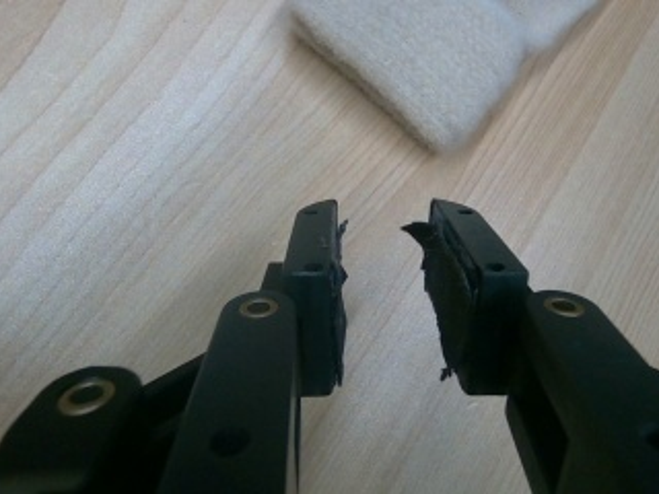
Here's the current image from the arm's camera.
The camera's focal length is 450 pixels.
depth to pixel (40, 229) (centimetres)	12
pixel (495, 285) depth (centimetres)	8
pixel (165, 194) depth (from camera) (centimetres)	13
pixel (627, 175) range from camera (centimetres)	16
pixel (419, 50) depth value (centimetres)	15
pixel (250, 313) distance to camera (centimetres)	7
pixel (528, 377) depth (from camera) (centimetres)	7
